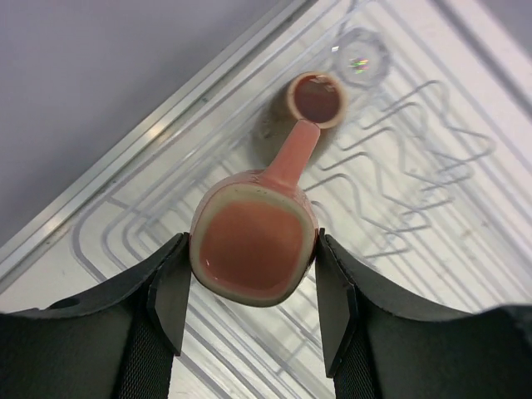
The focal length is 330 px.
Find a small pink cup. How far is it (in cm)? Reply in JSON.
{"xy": [253, 232], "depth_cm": 11.9}
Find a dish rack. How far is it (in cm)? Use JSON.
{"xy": [418, 186], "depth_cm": 35.2}
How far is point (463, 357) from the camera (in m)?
0.035
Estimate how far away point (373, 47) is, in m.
0.252
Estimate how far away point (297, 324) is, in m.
0.311
